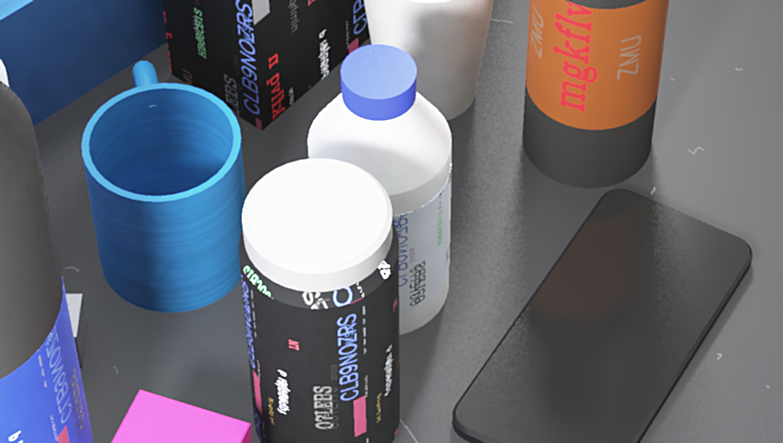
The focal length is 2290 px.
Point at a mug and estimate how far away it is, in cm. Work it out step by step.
Position in the image: (166, 159)
Endpoints: (154, 68), (176, 312)
Size in pixels = sqrt((176 - 154)**2 + (312 - 68)**2) = 245 px
True size ~ 10.8 cm
Distance = focal length * true size / size in pixels = 2290 * 10.8 / 245 = 100.9 cm
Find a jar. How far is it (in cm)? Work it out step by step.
Position in the image: (321, 305)
Endpoints: (242, 301), (397, 300)
Size in pixels = sqrt((397 - 242)**2 + (301 - 300)**2) = 155 px
True size ~ 5.9 cm
Distance = focal length * true size / size in pixels = 2290 * 5.9 / 155 = 87.2 cm
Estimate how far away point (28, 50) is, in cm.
103.7
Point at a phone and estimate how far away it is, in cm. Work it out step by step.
Position in the image: (606, 329)
Endpoints: (534, 291), (674, 389)
Size in pixels = sqrt((674 - 534)**2 + (389 - 291)**2) = 171 px
True size ~ 7.6 cm
Distance = focal length * true size / size in pixels = 2290 * 7.6 / 171 = 101.8 cm
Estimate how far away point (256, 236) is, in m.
0.848
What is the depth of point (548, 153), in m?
1.038
